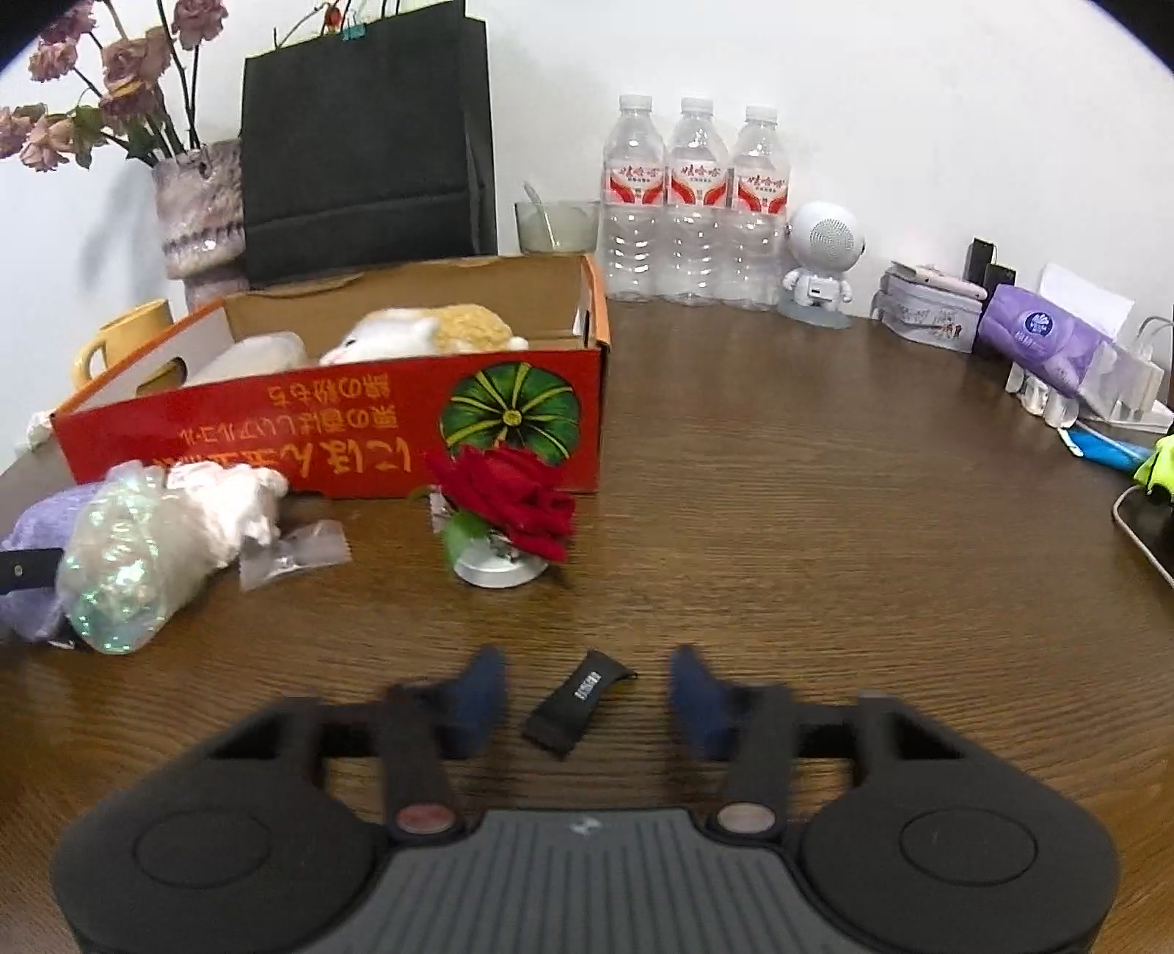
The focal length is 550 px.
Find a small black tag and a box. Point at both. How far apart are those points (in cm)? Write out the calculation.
Small black tag: at (580, 701), depth ≈ 15.4 cm
Box: at (353, 434), depth ≈ 22.1 cm
Offset across the image ≈ 13.6 cm
Depth offset = 22.1 − 15.4 = 6.7 cm
Straight-line distance = √(offset across the image² + depth offset²) = √(13.6² + 6.7²) = 15.2 cm
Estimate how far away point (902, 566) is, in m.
0.210
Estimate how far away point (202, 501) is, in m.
0.199
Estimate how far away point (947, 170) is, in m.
0.426
